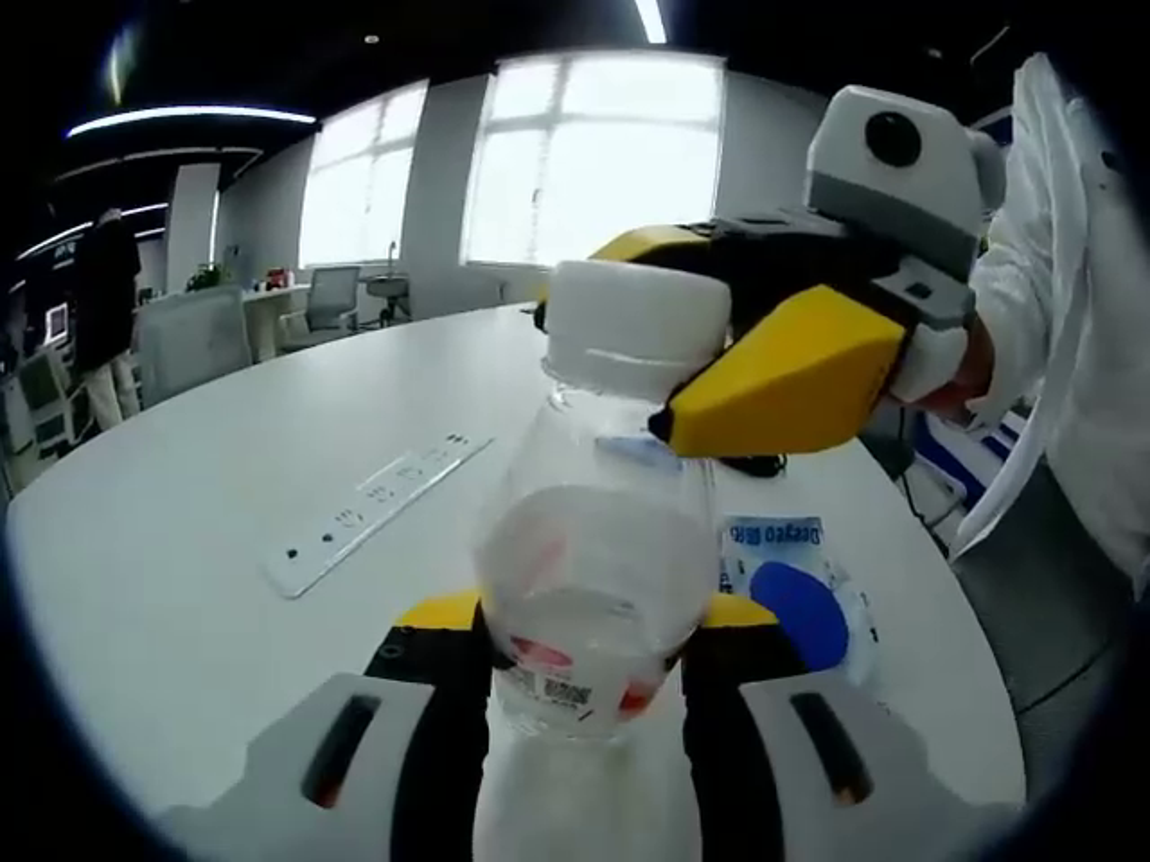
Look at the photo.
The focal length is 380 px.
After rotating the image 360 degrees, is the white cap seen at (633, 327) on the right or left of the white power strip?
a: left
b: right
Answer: b
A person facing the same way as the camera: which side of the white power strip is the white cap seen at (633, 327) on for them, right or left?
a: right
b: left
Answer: a
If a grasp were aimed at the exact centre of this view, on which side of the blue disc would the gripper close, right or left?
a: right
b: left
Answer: b
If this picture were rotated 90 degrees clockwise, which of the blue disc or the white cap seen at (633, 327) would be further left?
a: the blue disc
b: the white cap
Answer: a
